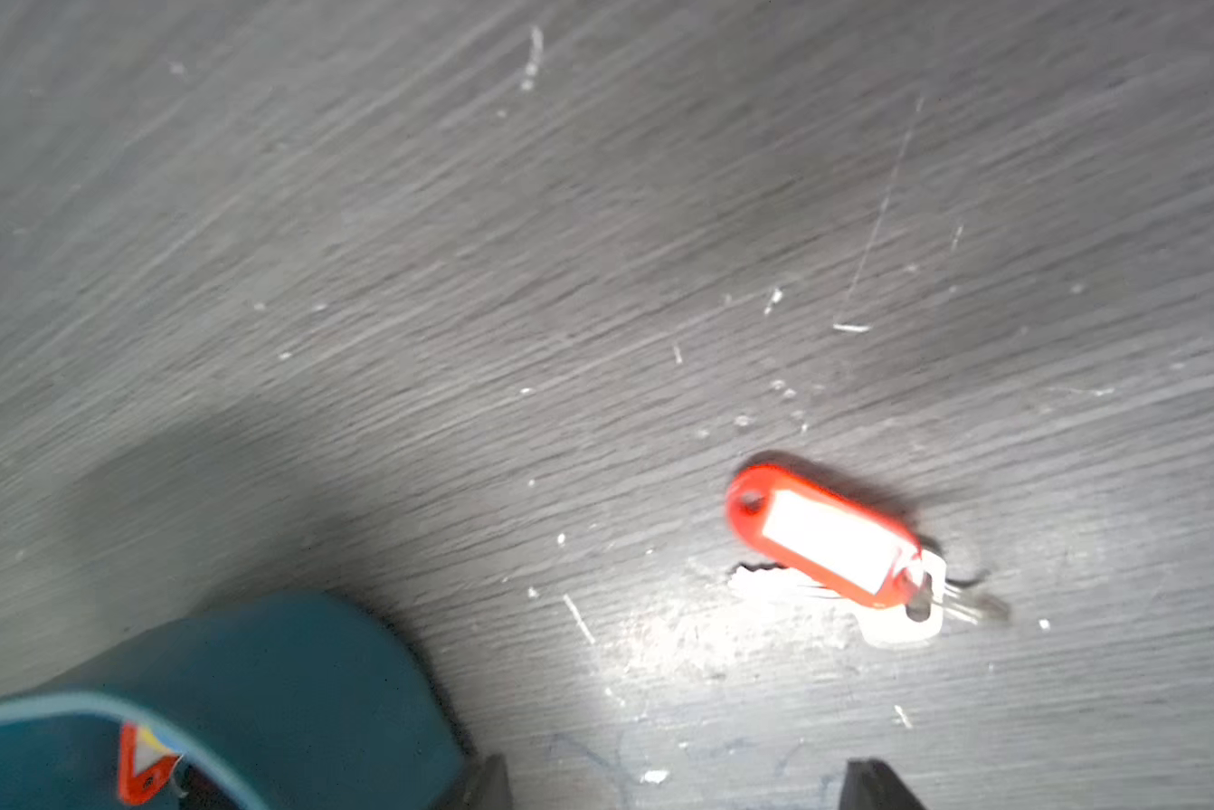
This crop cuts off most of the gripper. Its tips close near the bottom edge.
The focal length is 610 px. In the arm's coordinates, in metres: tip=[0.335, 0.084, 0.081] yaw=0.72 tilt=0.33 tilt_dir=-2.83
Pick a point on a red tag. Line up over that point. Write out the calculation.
Red tag: pixel (817, 533)
Spot straight below the gripper: (772, 565)
Gap right in the picture ~ 0.010 m
Gap up in the picture ~ 0.010 m
Picture right, in the arm's axes = (cos(yaw), sin(yaw)) = (cos(0.72), sin(0.72)) = (0.752, 0.659)
Picture up, in the arm's axes = (-sin(yaw), cos(yaw)) = (-0.659, 0.752)
Move = gap right * picture right + gap up * picture up = 0.010 * (0.752, 0.659) + 0.010 * (-0.659, 0.752) = (0.001, 0.014) m
Target = tip + move = (0.335, 0.084) + (0.001, 0.014) = (0.336, 0.098) m
Length of the move = sqrt(0.001**2 + 0.014**2) = 0.014 m
Lined up before moving (within 0.02 m)? 0.014 < 0.02, so yes
